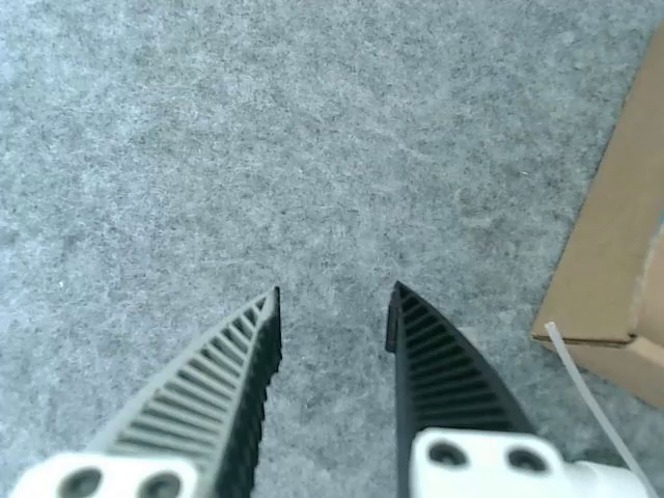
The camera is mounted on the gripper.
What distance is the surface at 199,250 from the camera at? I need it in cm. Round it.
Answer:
16cm
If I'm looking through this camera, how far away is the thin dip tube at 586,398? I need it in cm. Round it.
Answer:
16cm
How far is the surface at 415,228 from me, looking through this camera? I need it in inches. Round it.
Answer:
6in
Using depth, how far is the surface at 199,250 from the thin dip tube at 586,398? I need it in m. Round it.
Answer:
0.14m
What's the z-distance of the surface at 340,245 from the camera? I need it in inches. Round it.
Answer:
6in
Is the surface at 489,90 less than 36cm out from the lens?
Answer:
yep
